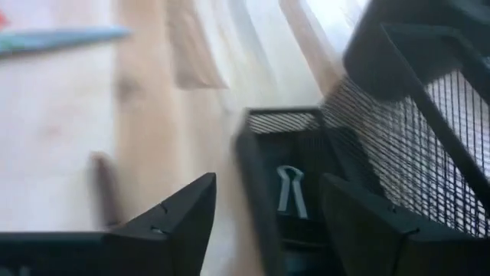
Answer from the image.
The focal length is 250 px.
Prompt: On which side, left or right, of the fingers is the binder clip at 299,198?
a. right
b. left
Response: a

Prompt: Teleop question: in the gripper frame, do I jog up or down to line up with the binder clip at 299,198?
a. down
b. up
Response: a

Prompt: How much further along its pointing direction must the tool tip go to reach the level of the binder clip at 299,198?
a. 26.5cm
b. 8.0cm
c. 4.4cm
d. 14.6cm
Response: c

